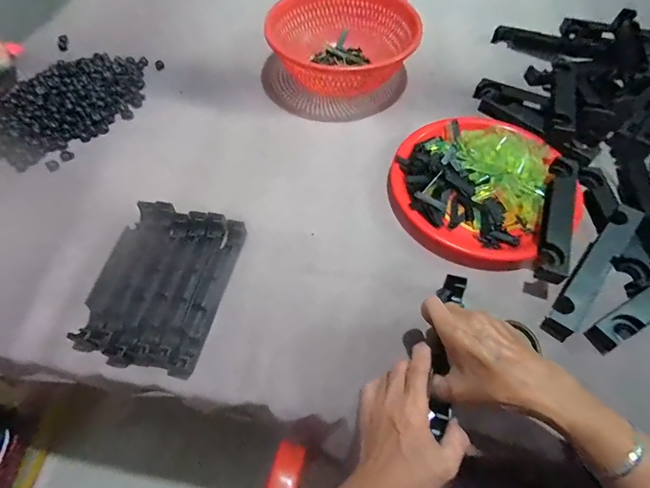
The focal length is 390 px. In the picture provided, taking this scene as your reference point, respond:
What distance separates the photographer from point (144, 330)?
1.475 feet

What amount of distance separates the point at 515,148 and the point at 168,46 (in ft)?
2.283

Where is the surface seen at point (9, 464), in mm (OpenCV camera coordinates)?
(-639, 445, 778)

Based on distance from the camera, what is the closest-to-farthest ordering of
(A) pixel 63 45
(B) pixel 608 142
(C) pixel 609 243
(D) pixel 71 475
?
(C) pixel 609 243 → (B) pixel 608 142 → (A) pixel 63 45 → (D) pixel 71 475

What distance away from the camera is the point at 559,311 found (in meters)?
0.463

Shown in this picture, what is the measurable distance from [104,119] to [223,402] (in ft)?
1.711

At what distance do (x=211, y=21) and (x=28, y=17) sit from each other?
1.055 meters

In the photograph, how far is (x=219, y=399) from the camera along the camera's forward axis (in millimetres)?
432

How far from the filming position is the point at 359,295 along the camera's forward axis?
523mm

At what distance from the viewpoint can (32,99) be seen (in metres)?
0.656

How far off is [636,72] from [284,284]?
0.694m

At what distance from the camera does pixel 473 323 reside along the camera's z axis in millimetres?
368

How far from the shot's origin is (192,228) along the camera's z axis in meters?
0.518

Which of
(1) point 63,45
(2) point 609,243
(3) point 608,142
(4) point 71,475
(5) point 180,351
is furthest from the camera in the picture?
(4) point 71,475

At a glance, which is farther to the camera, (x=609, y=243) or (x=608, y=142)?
(x=608, y=142)

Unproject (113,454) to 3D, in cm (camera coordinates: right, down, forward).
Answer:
(-47.5, 47.4, 86.8)

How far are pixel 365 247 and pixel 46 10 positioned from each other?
5.456 ft

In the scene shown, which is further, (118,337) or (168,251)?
(168,251)

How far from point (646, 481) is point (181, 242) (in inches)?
20.65

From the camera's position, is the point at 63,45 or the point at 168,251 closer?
the point at 168,251

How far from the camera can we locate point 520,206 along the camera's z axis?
1.816 feet

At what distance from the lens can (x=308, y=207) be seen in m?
0.573

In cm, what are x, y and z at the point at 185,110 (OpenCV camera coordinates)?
(-24.7, -23.7, 68.1)
